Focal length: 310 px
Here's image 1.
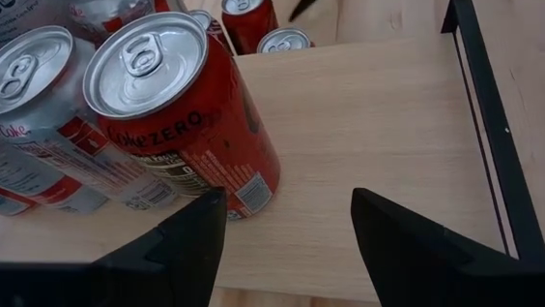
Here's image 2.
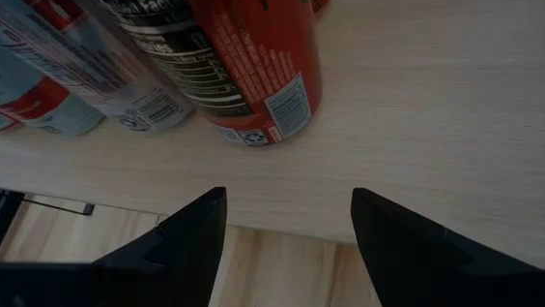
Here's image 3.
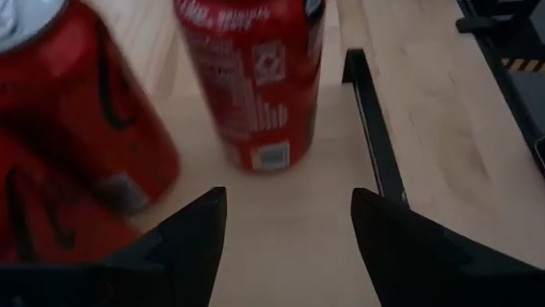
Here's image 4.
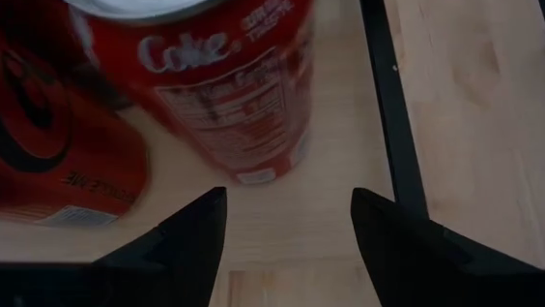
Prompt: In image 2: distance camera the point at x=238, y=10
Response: approx. 7.9 cm

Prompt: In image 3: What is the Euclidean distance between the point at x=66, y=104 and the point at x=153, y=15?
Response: approx. 51.0 cm

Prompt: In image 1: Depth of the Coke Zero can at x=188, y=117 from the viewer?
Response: approx. 11.4 cm

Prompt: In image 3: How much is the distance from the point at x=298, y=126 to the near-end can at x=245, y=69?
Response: approx. 5.4 cm

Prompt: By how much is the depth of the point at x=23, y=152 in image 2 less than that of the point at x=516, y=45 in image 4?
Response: 13.1 cm

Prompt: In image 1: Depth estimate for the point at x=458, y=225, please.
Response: approx. 18.3 cm

